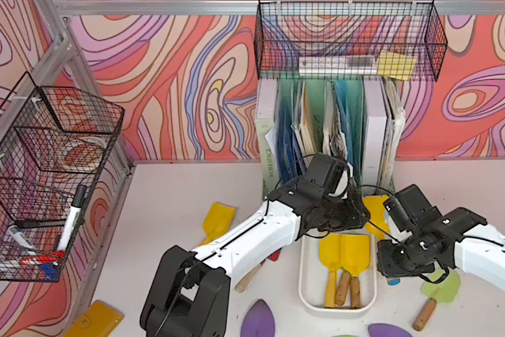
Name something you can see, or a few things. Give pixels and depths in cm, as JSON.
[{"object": "yellow shovel wooden handle", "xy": [355, 289], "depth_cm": 95.8}, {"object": "red shovel wooden handle", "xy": [242, 284], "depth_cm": 94.4}]
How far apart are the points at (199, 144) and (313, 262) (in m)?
0.48
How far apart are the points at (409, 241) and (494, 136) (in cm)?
64.9
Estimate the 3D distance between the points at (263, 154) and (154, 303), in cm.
52.3
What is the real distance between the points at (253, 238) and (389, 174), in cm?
55.8
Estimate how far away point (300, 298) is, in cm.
89.5
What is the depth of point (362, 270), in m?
1.00
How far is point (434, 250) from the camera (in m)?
0.62
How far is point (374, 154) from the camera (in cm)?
102.6
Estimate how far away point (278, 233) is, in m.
0.63
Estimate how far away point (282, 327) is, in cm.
92.7
